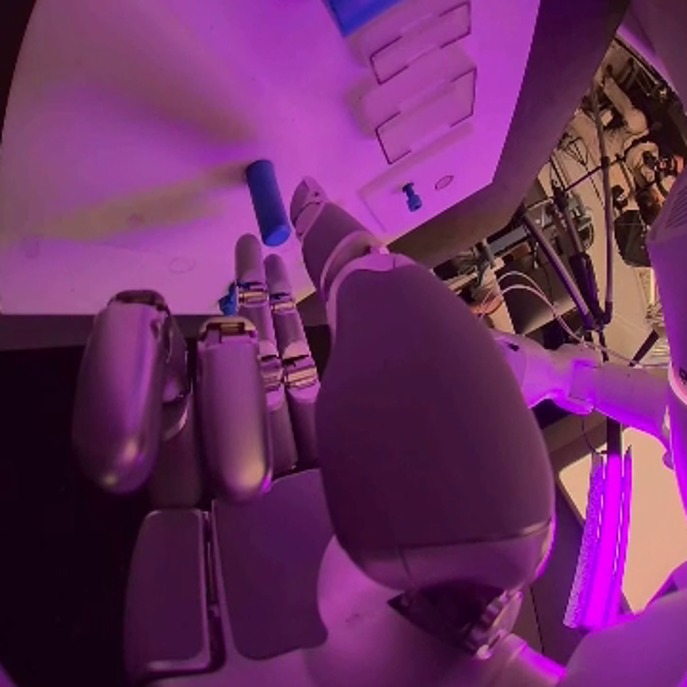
How far away does the surface at (523,60) sit from the point where this was shot? Answer in centimeters.

Approximately 11.5 cm

Locate the task board with one point.

(159,107)

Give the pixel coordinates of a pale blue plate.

This photo doesn't show any pale blue plate.

Work out how far the surface at (197,277) is from the camera's viewpoint. Answer in centimeters.

Approximately 22.2 cm

